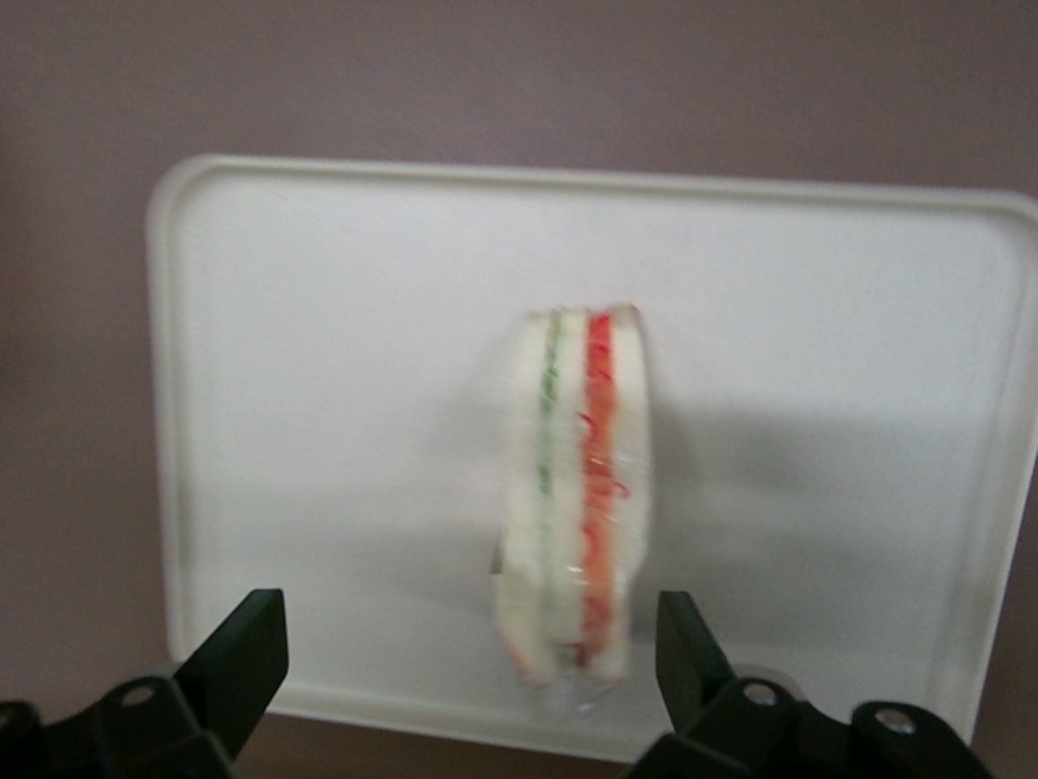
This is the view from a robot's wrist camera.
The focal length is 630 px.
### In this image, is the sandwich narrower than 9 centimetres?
Yes

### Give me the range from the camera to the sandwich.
The distance between the lens and the sandwich is 21.6 centimetres.

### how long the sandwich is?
At full length, the sandwich measures close to 14.0 centimetres.

